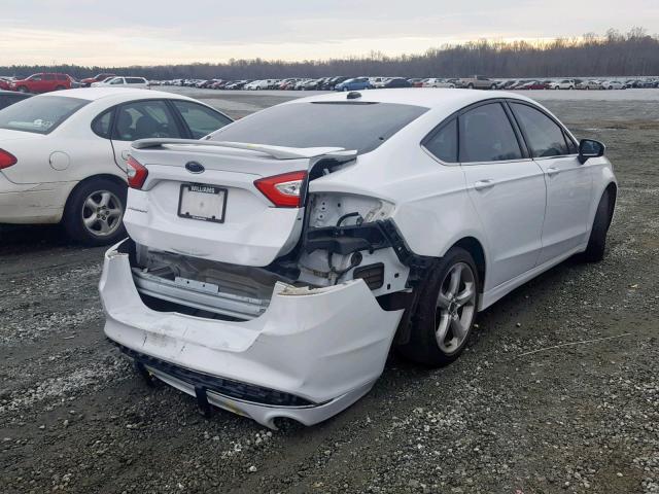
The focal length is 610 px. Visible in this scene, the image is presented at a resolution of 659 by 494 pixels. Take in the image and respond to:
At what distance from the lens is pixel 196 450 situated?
286 cm

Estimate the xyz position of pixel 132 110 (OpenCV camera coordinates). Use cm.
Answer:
(-215, -149, 664)

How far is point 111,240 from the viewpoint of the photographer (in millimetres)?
6441

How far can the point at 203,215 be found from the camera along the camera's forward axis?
10.0 feet

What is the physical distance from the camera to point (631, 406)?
3188 mm

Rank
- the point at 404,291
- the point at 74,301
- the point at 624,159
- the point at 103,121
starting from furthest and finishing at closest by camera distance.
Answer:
the point at 624,159 > the point at 103,121 > the point at 74,301 > the point at 404,291

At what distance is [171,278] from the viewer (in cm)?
334

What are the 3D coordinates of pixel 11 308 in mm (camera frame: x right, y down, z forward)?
(-2432, 469, 4664)

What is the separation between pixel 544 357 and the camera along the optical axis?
3781 millimetres

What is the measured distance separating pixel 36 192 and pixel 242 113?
23187 mm

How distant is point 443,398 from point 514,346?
900 millimetres

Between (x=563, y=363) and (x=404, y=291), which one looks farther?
(x=563, y=363)

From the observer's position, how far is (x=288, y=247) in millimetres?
2842

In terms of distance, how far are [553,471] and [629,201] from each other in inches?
268

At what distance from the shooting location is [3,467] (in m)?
2.76

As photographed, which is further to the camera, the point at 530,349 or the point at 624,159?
the point at 624,159

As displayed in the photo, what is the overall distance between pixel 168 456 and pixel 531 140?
3320 mm

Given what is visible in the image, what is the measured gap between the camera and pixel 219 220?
2.99 meters

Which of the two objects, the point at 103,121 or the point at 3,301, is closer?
the point at 3,301

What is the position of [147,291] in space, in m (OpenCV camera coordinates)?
(-0.99, 0.24, 3.32)

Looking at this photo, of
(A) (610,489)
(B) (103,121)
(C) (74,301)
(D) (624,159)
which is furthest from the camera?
(D) (624,159)

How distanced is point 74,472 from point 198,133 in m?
5.03

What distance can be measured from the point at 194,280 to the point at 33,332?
173 centimetres
